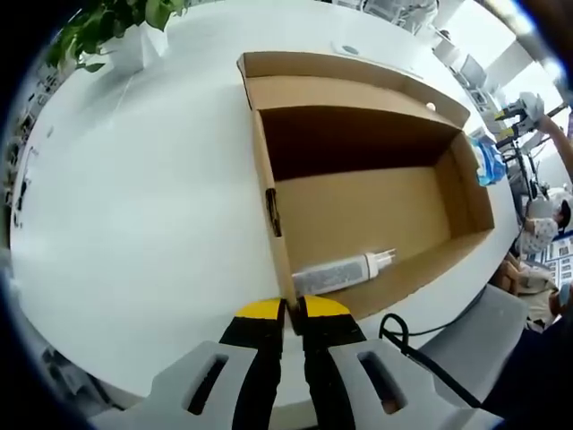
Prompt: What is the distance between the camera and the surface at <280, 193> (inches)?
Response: 7.8 inches

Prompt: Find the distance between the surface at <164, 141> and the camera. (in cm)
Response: 19.3 centimetres

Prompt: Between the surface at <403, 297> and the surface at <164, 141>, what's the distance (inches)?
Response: 12.0 inches

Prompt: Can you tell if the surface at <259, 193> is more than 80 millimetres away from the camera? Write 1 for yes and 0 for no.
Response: 1

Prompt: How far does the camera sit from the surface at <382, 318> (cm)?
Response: 18.8 centimetres

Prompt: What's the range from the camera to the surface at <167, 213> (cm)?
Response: 17.7 centimetres

